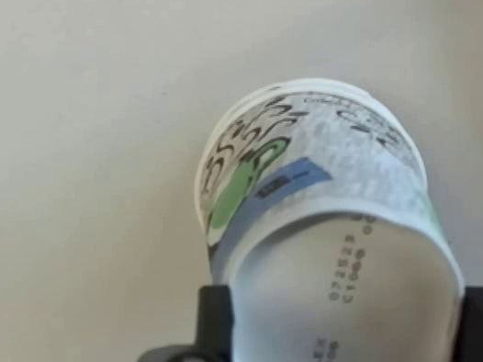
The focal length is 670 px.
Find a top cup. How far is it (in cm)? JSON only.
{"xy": [333, 262], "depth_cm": 15.6}
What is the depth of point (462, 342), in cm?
16.0
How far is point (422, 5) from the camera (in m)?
0.266
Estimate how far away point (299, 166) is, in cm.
17.7
